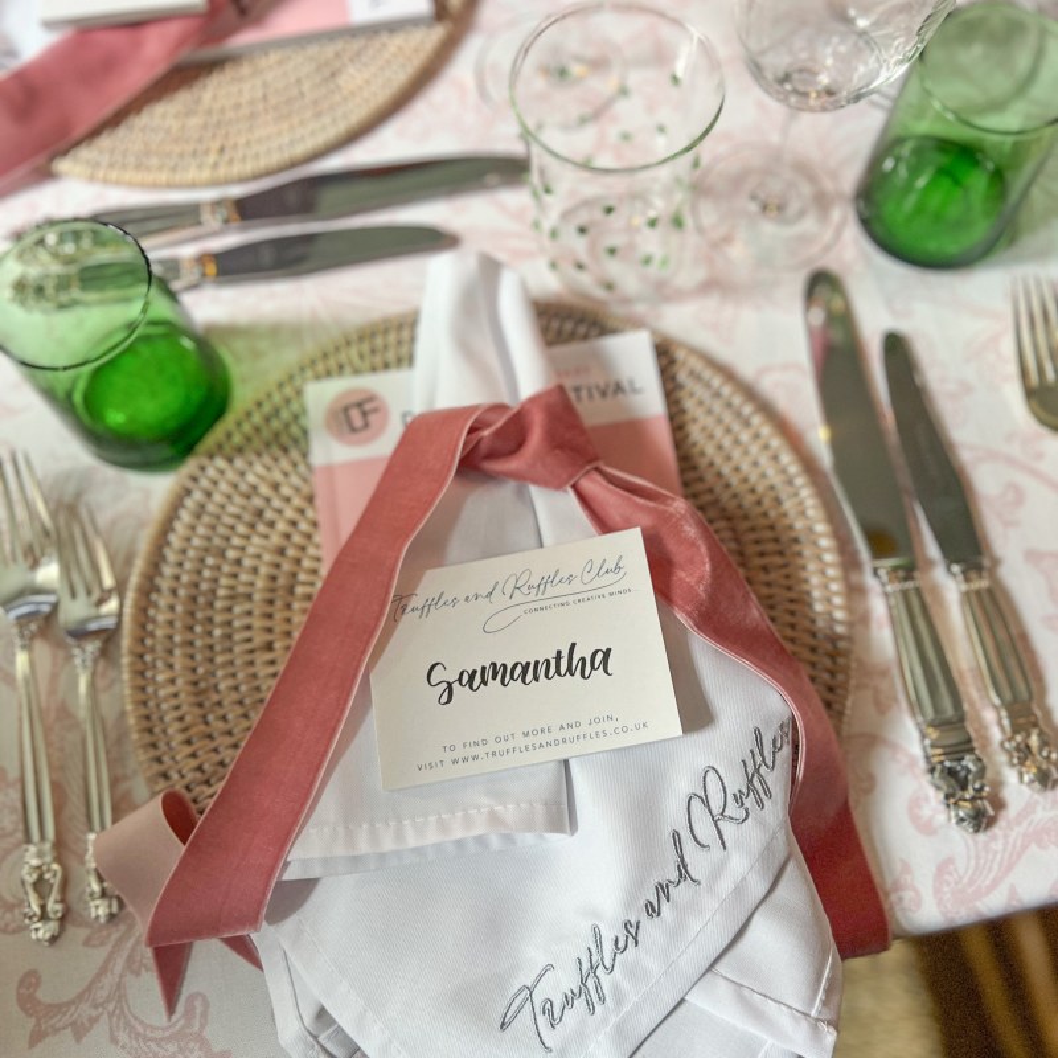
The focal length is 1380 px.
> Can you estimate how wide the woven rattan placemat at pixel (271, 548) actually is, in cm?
29.9 centimetres, roughly.
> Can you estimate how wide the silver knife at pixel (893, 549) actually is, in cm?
1.8 centimetres, roughly.
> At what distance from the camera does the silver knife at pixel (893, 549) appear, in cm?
59.7 centimetres, roughly.
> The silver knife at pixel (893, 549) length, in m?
Roughly 0.252 metres at its longest.
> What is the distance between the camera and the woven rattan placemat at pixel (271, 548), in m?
Close to 0.601 metres.
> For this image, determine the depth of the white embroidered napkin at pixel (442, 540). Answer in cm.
It's 54.6 centimetres away.
